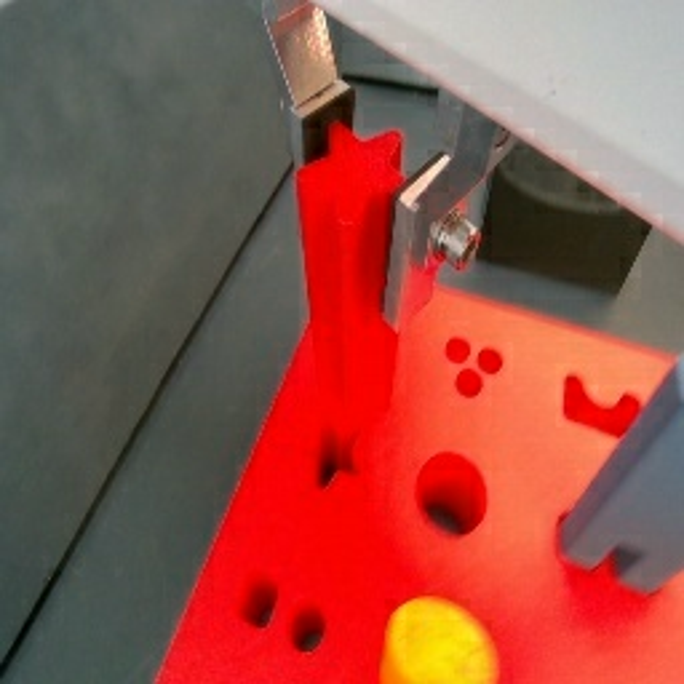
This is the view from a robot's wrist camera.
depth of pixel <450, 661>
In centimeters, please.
Maybe 13.7 cm.
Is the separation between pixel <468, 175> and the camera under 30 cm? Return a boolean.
True
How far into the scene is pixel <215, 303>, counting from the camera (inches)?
Estimated at 14.4 in.
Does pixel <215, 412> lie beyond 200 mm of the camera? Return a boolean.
True
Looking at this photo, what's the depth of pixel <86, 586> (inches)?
Roughly 9.9 in.
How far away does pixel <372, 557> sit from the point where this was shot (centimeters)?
Roughly 20.5 cm from the viewpoint.
